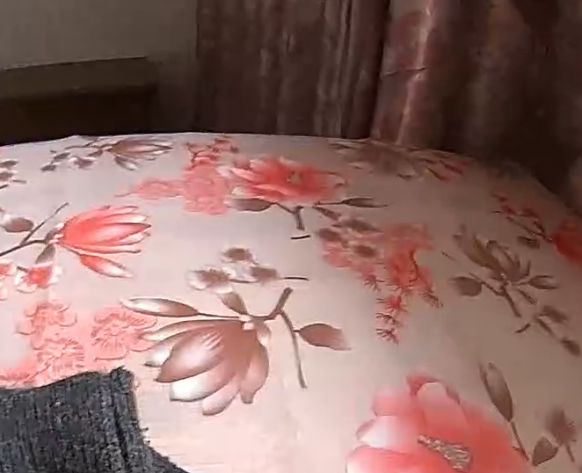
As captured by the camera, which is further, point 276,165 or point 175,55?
point 175,55

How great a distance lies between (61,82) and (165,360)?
137.6 centimetres

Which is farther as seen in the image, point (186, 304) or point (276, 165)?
point (276, 165)

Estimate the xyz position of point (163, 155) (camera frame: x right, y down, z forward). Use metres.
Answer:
(-0.083, -0.057, 0.364)

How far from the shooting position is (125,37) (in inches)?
60.51

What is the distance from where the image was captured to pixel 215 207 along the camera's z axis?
30.4cm

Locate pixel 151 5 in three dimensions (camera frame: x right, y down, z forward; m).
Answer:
(-0.357, -0.718, 1.507)

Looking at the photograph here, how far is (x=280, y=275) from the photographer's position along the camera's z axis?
25.5 centimetres

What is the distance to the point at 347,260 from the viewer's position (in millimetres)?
276

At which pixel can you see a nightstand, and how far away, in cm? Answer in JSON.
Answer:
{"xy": [61, 93], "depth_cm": 128.4}

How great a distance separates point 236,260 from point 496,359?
0.130 meters

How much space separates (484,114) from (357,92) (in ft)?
0.399

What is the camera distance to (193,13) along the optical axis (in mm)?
1548

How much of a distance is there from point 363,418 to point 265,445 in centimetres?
3.9

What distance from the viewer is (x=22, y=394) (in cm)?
13.7

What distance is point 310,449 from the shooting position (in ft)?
0.560

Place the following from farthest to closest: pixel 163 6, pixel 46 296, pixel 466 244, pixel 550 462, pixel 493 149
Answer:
pixel 163 6
pixel 493 149
pixel 466 244
pixel 46 296
pixel 550 462

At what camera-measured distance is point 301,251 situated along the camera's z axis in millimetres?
277
